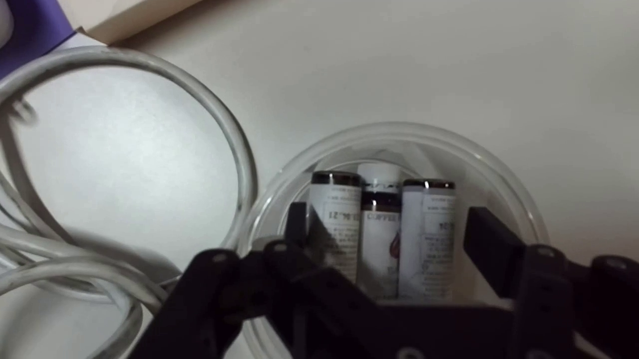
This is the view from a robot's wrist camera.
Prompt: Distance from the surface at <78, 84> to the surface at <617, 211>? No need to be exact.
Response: It's about 32 cm.

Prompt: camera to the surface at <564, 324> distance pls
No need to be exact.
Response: The surface at <564, 324> sits about 8 cm away.

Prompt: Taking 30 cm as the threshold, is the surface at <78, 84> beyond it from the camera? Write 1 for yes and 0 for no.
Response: 0

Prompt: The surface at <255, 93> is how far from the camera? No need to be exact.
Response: About 20 cm from the camera.

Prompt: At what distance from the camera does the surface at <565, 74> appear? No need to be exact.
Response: Depth: 22 cm.

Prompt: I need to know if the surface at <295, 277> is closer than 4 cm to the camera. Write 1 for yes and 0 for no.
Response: 0

